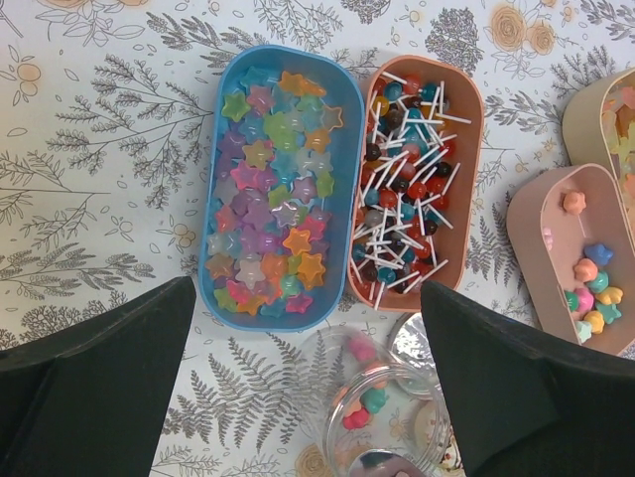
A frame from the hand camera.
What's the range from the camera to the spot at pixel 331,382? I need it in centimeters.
33.1
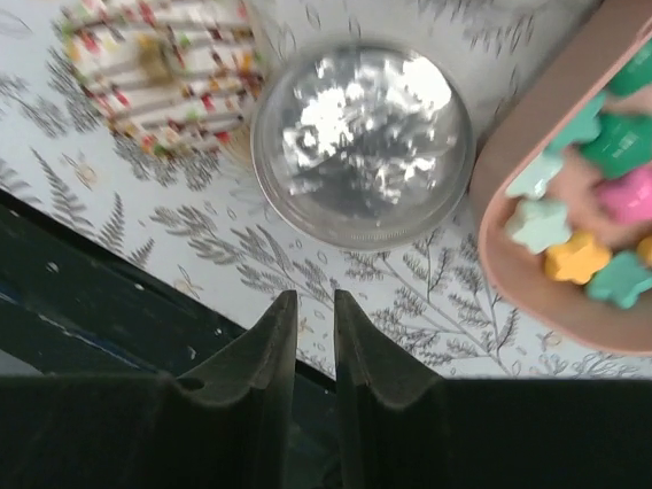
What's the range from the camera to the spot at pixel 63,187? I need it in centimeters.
22.0
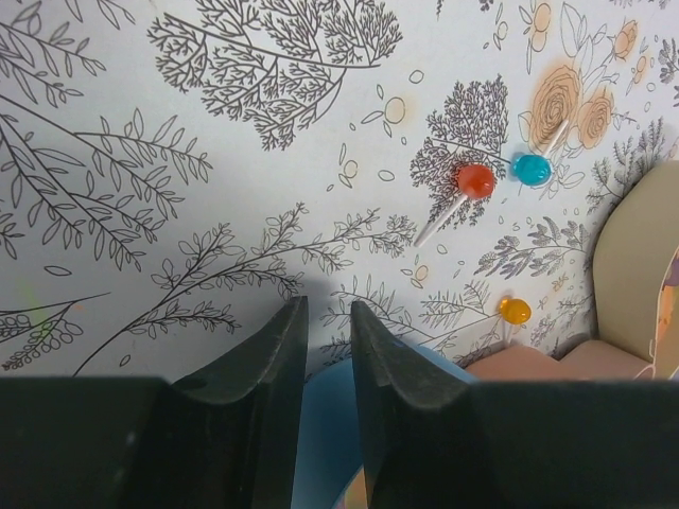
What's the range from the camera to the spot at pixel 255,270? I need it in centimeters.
13.6
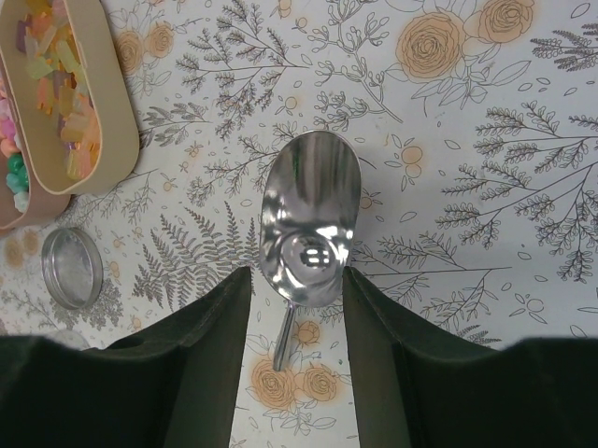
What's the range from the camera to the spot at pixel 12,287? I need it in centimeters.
44.6
